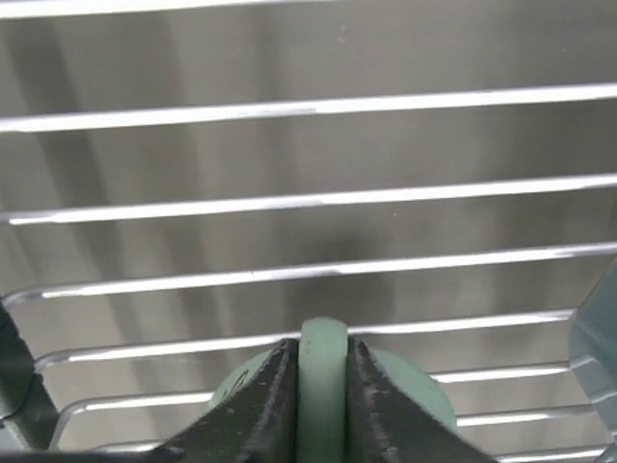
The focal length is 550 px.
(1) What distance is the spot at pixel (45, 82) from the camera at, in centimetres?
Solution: It's 16.4 centimetres away.
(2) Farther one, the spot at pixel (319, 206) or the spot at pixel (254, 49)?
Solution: The spot at pixel (319, 206) is further away.
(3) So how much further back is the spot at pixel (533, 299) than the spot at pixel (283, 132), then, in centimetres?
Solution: That's about 3.9 centimetres.
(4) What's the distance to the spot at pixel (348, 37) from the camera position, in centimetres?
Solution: Roughly 16.0 centimetres.
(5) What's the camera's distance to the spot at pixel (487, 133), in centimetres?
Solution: It's 17.7 centimetres away.
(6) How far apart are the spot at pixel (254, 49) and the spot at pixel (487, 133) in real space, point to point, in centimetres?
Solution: About 7.7 centimetres, straight-line.
